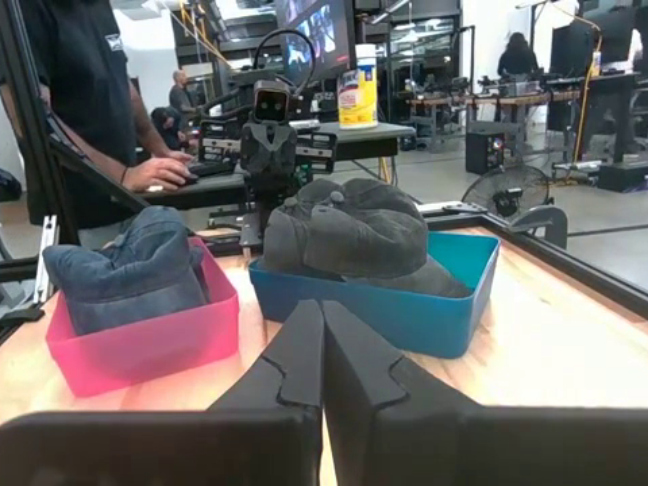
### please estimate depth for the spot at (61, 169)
About 27.0 in.

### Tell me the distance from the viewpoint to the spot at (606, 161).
About 179.7 in.

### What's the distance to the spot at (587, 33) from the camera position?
About 167.0 in.

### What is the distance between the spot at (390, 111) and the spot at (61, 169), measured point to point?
About 211.9 in.

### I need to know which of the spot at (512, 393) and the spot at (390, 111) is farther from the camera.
The spot at (390, 111).

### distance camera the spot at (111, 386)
About 15.9 in.

